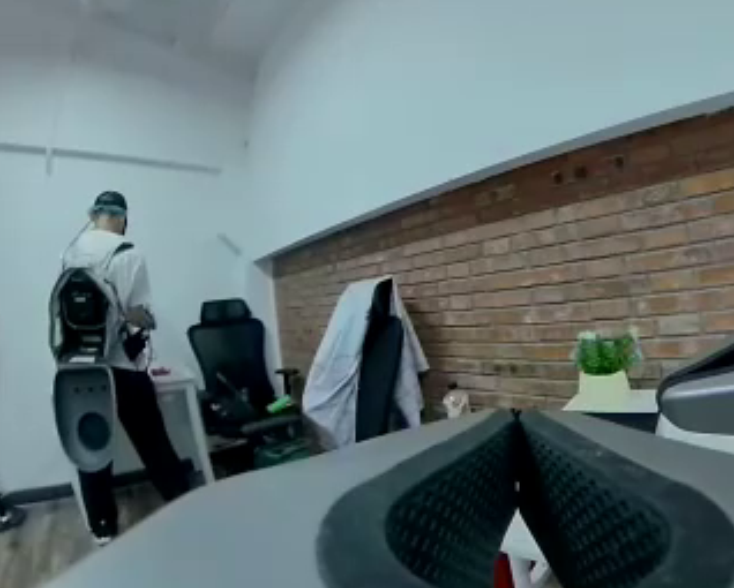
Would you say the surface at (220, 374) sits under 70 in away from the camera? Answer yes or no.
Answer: No.
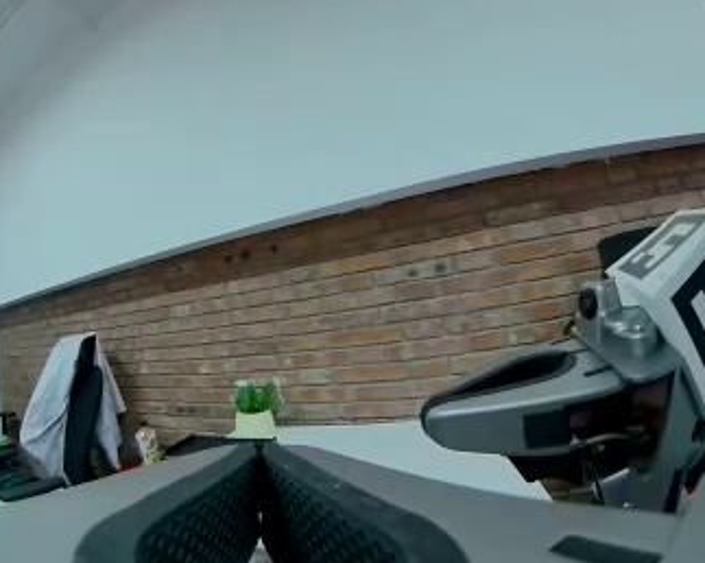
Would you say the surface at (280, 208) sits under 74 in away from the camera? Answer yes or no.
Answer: Yes.
